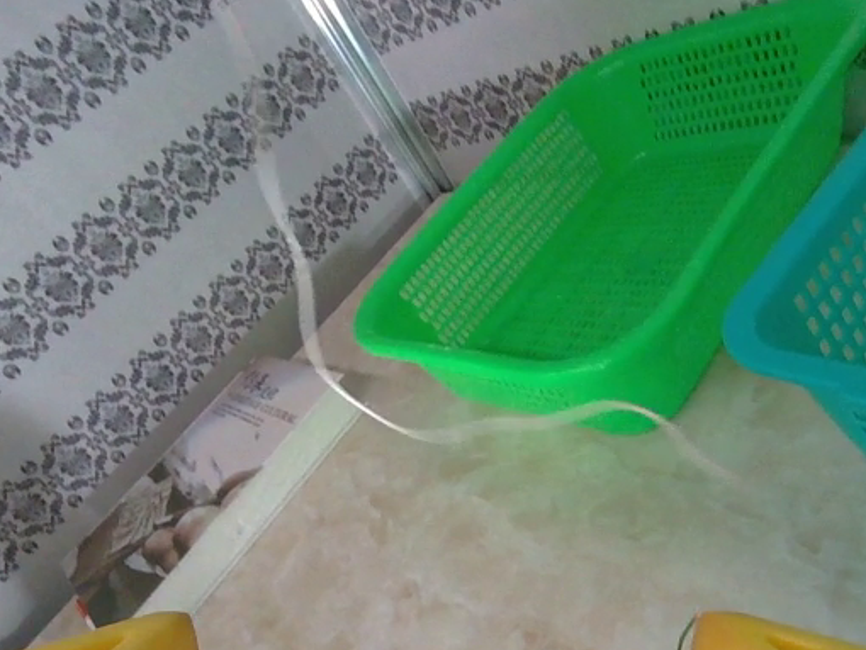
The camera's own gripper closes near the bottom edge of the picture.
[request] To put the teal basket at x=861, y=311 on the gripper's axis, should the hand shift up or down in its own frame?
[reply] down
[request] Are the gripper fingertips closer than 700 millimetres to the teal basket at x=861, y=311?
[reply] yes
